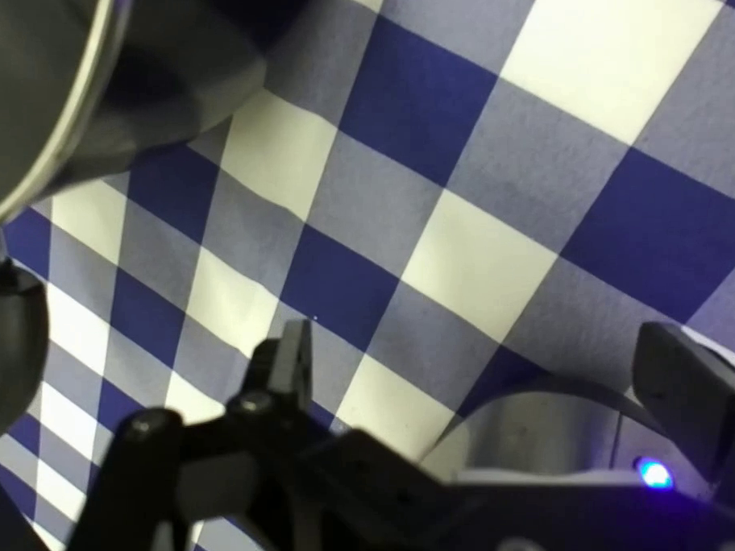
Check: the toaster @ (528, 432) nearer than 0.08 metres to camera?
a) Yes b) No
b) No
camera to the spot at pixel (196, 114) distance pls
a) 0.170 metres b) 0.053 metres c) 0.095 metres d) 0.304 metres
a) 0.170 metres
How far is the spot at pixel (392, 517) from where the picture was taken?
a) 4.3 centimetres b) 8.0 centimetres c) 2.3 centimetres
b) 8.0 centimetres
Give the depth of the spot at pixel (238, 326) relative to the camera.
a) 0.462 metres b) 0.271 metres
b) 0.271 metres
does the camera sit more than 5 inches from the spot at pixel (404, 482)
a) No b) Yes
a) No
